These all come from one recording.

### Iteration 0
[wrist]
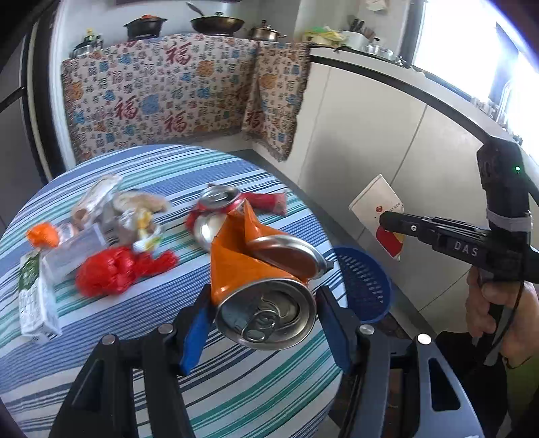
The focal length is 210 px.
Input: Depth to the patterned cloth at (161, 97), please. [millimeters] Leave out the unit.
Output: 696
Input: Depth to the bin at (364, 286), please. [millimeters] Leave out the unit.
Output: 615
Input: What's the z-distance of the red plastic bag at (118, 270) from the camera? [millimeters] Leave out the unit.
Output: 171
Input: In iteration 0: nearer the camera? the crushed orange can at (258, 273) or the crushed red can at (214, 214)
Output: crushed orange can
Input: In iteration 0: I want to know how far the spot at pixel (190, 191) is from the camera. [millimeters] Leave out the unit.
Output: 320

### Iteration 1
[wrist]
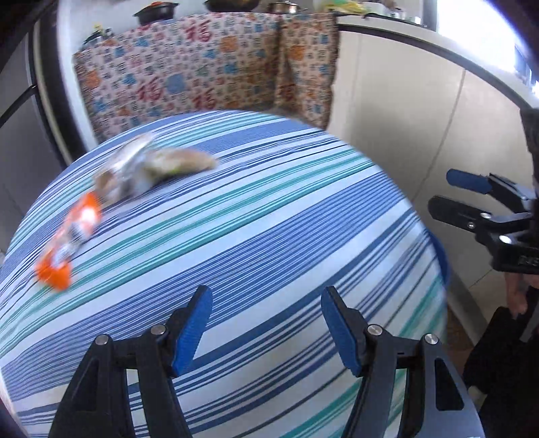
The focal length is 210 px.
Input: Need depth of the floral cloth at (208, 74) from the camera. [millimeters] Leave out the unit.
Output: 700
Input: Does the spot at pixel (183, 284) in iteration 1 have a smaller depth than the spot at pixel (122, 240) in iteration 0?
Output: yes

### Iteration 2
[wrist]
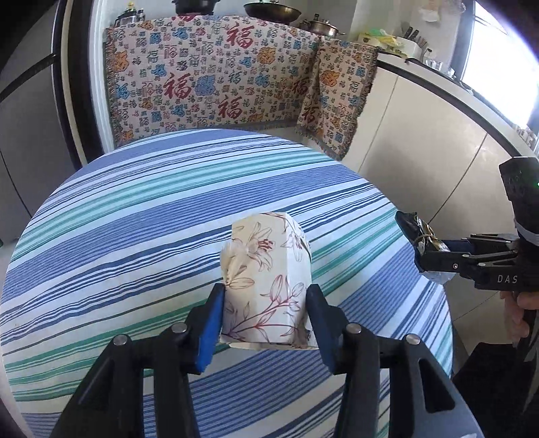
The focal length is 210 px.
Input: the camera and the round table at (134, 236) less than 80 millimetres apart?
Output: no
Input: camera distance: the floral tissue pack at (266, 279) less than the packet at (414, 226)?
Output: yes
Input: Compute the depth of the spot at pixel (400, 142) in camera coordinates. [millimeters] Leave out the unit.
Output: 635
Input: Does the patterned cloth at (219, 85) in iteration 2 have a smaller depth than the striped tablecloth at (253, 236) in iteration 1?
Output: no
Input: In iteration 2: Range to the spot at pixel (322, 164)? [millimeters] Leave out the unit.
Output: 367
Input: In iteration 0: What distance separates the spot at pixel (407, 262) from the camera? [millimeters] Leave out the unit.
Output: 632
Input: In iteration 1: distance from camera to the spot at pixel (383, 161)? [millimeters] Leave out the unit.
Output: 679
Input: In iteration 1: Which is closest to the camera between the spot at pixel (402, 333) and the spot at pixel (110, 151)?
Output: spot at pixel (402, 333)
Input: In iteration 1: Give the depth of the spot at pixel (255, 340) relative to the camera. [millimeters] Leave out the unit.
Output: 127
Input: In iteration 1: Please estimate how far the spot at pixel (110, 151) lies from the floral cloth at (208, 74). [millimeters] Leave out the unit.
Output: 676
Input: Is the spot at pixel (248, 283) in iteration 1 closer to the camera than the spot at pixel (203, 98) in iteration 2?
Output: yes
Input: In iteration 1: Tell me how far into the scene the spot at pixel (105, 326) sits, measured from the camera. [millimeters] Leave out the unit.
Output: 121
